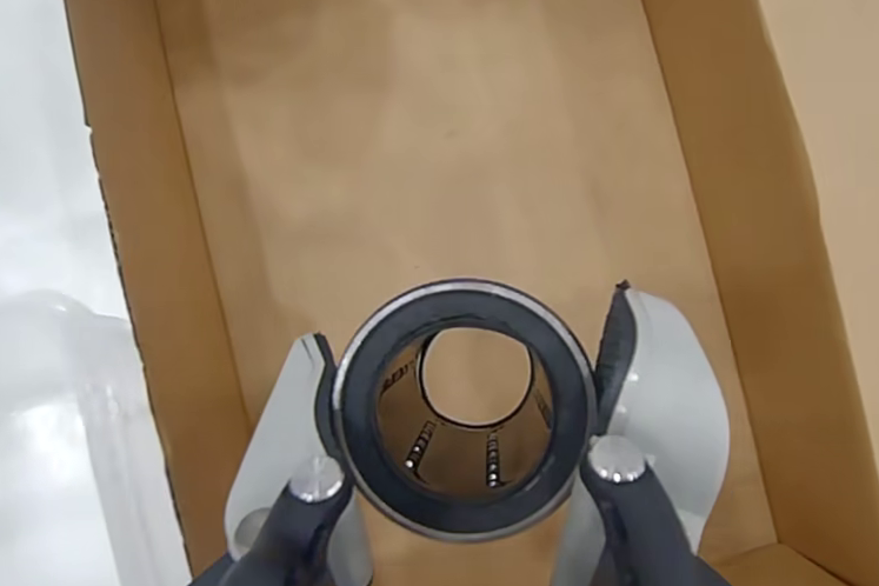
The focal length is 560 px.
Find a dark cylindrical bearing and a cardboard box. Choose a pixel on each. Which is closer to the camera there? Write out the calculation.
Dark cylindrical bearing: at (444, 477), depth ≈ 10.5 cm
Cardboard box: at (867, 50), depth ≈ 17.9 cm
Comparison: 10.5 < 17.9
Closer: dark cylindrical bearing
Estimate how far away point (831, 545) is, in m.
0.197
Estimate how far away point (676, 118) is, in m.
0.231
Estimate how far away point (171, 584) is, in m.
0.236
